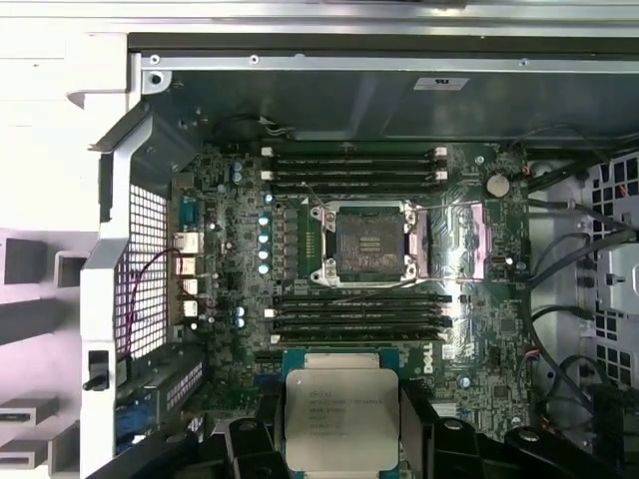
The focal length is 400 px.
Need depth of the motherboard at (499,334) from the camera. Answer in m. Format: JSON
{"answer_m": 0.347}
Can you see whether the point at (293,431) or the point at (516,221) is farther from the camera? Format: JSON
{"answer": "point at (516,221)"}
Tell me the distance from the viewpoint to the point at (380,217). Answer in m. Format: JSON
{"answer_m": 0.345}
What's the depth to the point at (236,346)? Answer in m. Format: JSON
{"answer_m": 0.341}
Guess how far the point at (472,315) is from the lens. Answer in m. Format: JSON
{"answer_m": 0.347}
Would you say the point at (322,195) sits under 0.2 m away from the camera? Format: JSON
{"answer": false}
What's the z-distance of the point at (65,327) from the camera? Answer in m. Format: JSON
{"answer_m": 0.351}
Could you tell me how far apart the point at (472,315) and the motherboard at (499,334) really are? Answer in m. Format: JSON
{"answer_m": 0.029}
